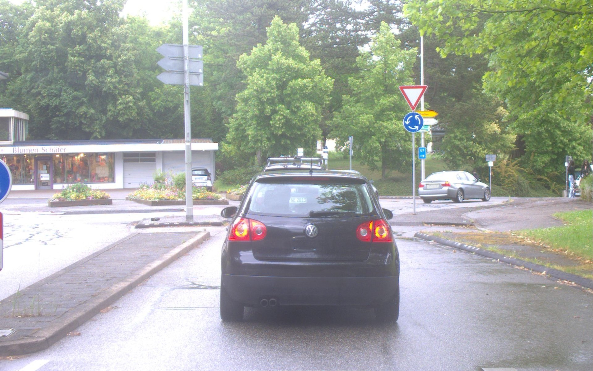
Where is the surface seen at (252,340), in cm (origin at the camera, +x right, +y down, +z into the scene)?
(-38, 140, 942)

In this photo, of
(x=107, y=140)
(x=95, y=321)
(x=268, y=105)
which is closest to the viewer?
(x=95, y=321)

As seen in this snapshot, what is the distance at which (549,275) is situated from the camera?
15.3m

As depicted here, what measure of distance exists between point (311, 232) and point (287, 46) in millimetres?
56957

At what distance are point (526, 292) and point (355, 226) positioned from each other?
4433 mm

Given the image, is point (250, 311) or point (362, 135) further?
point (362, 135)

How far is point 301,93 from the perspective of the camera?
64848 mm

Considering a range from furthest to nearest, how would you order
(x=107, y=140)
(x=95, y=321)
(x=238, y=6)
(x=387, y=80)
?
(x=107, y=140), (x=238, y=6), (x=387, y=80), (x=95, y=321)

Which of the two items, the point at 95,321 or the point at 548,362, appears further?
the point at 95,321

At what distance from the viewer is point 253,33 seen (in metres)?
71.8

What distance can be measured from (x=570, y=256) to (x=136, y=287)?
311 inches

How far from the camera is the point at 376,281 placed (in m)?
9.50

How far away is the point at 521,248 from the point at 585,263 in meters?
3.02

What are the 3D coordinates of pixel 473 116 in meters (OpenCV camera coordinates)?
(12.13, -4.39, 71.48)

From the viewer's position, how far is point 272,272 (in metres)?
9.49

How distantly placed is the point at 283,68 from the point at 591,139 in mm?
24900

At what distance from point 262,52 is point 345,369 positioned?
2322 inches

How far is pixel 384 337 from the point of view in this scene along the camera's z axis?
31.5 feet

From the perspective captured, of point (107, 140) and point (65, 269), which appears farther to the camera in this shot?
point (107, 140)

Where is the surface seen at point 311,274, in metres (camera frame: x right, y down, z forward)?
(0.15, 0.82, 9.46)

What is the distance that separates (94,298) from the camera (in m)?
11.3

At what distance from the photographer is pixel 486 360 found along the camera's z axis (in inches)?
330

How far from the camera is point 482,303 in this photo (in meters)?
12.0
